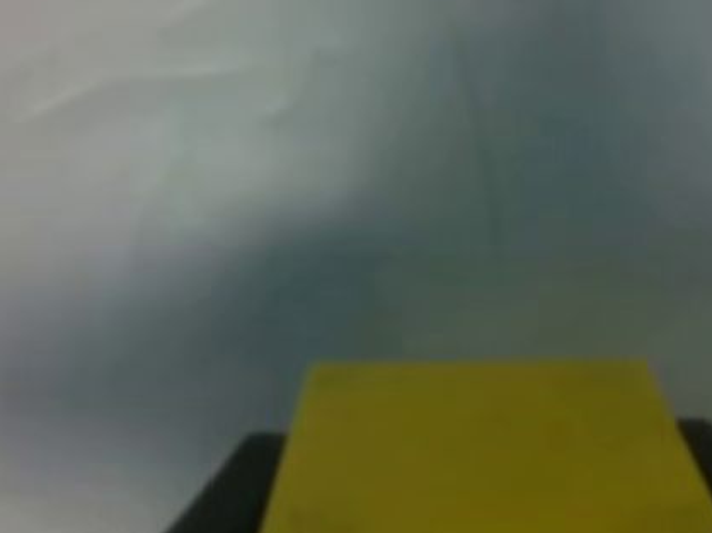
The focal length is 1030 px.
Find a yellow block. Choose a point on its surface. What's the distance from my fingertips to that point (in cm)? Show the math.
Where the fingertips would meet: at (454, 477), depth ≈ 12.0 cm
Yellow block: at (457, 494), depth ≈ 9.4 cm
Forward = object depth − fingertip depth = 9.4 − 12.0 = -2.6 cm
Right of the fingertips ≈ 0.0 cm
Down from the fingertips ≈ -0.5 cm
Distance = √(forward² + right² + down²) = √((-2.6)² + 0.0² + (-0.5)²) = 2.6 cm
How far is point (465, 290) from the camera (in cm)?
14.3
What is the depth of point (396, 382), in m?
0.12
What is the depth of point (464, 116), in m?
0.14
